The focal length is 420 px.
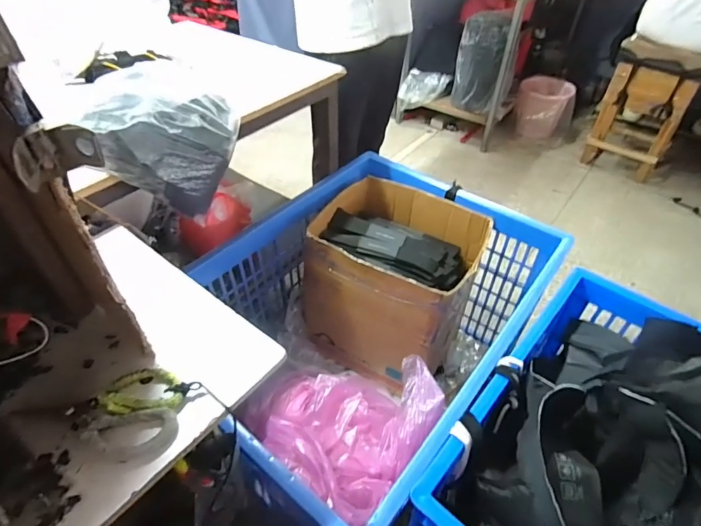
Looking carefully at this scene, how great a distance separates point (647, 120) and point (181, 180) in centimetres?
241.7

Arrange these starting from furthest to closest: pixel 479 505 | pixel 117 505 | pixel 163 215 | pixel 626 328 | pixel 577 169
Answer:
pixel 577 169 > pixel 163 215 > pixel 626 328 > pixel 479 505 > pixel 117 505

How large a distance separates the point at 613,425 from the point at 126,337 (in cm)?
70.0

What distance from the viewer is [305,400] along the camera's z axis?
0.936 metres

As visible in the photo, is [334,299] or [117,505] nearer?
[117,505]

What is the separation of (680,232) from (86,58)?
212.9 centimetres

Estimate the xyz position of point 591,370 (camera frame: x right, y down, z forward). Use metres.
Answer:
(0.453, 0.202, 0.794)

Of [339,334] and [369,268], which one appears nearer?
[369,268]

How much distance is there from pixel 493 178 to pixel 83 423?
1927 millimetres

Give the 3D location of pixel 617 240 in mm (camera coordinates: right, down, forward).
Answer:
(1125, -93, 1779)

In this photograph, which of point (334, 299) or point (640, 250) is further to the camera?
point (640, 250)

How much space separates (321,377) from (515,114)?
1.874 metres

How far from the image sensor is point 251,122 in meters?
0.839

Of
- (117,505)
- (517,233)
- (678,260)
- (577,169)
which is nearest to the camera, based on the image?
(117,505)

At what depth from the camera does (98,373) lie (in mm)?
516

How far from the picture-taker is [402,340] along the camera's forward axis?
102.0cm

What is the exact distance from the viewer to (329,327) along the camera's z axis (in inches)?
46.55

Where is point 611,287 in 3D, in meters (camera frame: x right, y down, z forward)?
(0.540, 0.050, 0.873)

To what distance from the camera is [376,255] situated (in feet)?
3.405

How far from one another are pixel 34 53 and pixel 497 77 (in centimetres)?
175.1

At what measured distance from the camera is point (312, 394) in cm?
92.2

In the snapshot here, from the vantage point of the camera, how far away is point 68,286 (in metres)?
0.543

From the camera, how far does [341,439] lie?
86.5 cm
